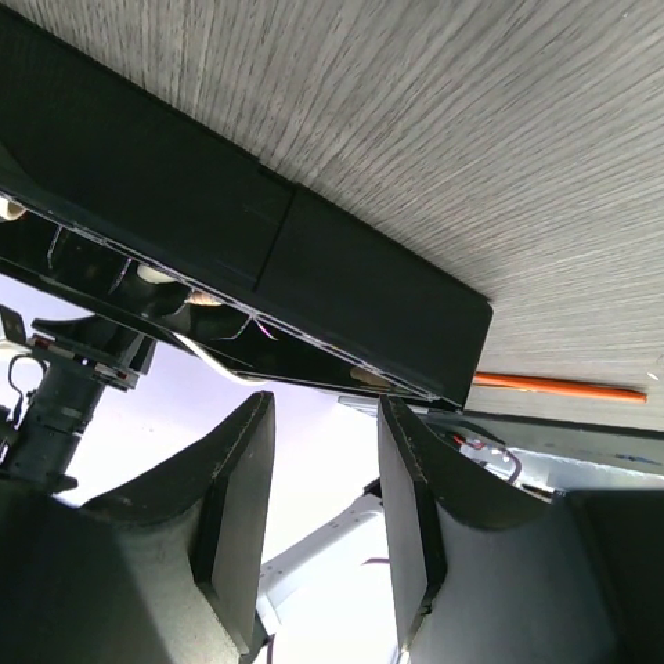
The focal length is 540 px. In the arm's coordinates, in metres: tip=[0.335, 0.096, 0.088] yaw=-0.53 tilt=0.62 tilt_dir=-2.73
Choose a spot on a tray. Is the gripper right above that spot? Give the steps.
Tray: at (235, 208)
Where the gripper would land: (420, 173)
Gap right in the image ≈ -0.056 m
Gap up in the image ≈ -0.026 m
Image right, in the arm's axes = (cos(yaw), sin(yaw)) = (cos(-0.53), sin(-0.53)) = (0.863, -0.506)
Image up, in the arm's axes = (-sin(yaw), cos(yaw)) = (0.506, 0.863)
Move = gap right * image right + gap up * image up = -0.056 * (0.863, -0.506) + (-0.026) * (0.506, 0.863) = (-0.061, 0.006) m
Goal = tip + move = (0.335, 0.096) + (-0.061, 0.006) = (0.274, 0.102) m
Distance to move = sqrt((-0.061)^2 + 0.006^2) = 0.061 m
Lined up (within 0.02 m)? 0.061 >= 0.02, so no
